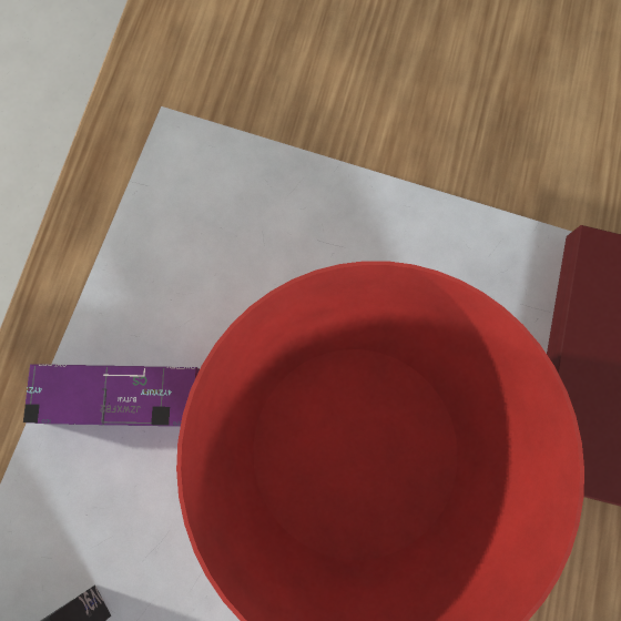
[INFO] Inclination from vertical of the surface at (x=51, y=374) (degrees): 90°
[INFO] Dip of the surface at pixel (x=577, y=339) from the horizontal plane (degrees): 0°
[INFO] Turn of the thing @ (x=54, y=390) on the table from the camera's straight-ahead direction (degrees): 89°
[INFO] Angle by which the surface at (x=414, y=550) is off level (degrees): 73°
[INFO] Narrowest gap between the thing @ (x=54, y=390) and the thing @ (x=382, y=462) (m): 0.026m
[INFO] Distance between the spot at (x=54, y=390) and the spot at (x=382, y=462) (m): 0.228m
